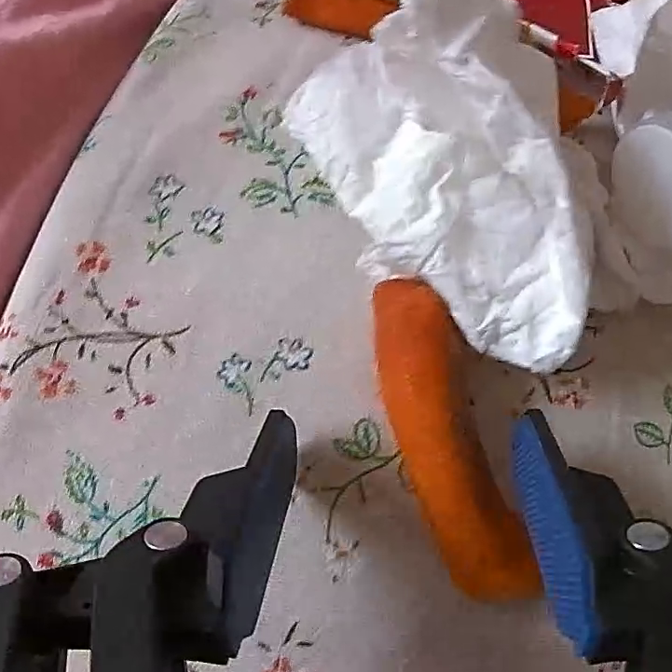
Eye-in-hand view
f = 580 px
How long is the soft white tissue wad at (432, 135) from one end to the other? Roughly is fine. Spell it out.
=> eight centimetres
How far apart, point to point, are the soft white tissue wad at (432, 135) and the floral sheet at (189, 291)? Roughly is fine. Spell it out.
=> eight centimetres
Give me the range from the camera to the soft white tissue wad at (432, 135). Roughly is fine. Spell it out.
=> eleven centimetres
